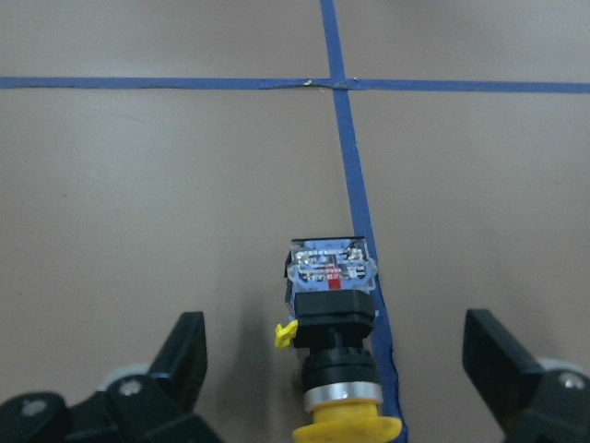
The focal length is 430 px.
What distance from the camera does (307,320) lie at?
6.67 inches

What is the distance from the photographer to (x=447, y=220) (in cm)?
23.5

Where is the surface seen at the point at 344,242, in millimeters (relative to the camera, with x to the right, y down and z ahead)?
(18, 10, 186)

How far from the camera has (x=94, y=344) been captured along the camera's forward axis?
0.184 m

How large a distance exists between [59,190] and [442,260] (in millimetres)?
200

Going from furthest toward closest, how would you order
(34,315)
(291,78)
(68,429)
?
(291,78) > (34,315) > (68,429)

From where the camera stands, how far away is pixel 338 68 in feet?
0.945

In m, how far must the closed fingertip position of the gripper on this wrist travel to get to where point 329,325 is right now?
0.010

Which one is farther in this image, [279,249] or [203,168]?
[203,168]

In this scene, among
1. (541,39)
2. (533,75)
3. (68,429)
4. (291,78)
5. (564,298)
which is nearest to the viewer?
(68,429)

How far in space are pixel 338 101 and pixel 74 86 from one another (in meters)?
0.160

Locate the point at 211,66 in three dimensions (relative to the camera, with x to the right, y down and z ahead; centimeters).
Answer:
(-5.9, -9.9, 27.8)

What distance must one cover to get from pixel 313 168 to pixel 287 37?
11.4 centimetres

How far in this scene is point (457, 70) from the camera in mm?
300

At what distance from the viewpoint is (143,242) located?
0.211 meters

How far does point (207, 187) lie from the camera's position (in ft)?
0.757

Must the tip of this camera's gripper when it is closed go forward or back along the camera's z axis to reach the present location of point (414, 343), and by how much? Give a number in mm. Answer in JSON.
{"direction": "forward", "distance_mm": 39}

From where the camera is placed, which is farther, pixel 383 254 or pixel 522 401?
pixel 383 254

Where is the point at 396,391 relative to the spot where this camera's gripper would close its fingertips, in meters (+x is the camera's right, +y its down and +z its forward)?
(0.029, 0.036, 0.027)

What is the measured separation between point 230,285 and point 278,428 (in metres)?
0.066

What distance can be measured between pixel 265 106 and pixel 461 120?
12.5 centimetres

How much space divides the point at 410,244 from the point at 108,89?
7.85 inches

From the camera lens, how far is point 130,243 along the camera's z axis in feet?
0.688

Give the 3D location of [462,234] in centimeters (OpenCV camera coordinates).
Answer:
(8.6, 0.8, 23.1)

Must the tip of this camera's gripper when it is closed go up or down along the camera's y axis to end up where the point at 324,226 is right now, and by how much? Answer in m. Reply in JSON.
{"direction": "up", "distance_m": 0.035}

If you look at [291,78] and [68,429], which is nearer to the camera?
[68,429]

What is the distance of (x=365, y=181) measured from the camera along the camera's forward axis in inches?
9.57
